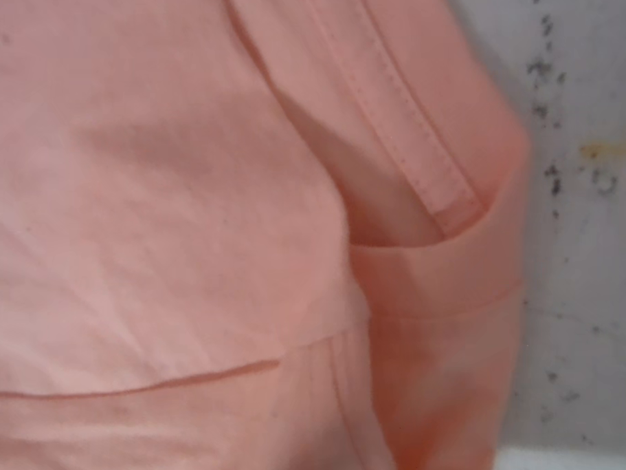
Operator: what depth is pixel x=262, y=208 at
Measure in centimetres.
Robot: Roughly 10.6 cm
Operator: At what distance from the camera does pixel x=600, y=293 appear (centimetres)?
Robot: Roughly 9.5 cm
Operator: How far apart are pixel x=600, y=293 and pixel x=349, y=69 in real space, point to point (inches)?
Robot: Roughly 2.8 in
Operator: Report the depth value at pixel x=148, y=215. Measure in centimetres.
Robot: Roughly 11.0 cm
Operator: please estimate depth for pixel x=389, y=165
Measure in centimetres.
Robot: Roughly 10.1 cm
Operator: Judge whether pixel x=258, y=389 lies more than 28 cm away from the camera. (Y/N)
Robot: N
